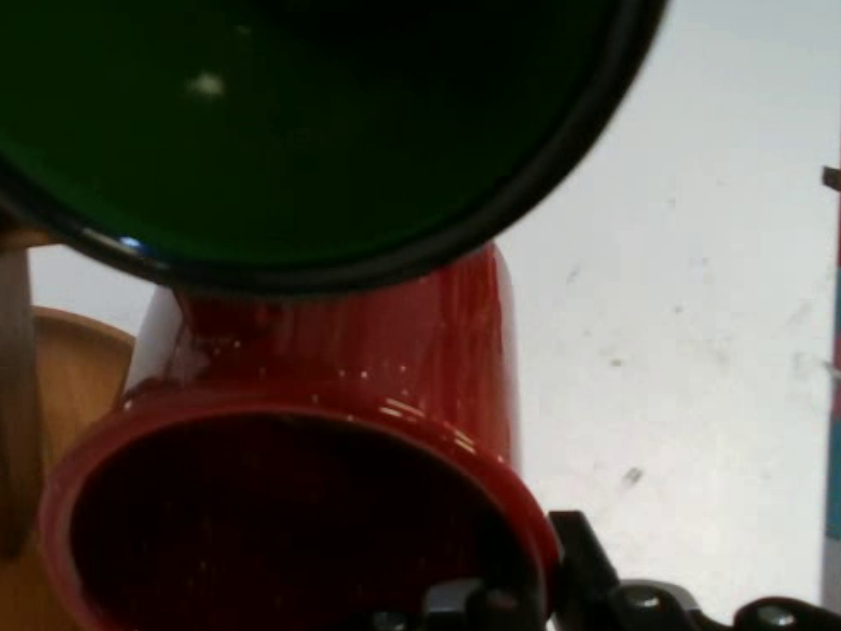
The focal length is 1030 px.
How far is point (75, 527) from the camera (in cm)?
17.8
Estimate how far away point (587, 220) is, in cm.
44.0
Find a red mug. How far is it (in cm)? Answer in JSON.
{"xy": [297, 466], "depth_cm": 23.1}
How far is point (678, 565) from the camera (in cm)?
34.8
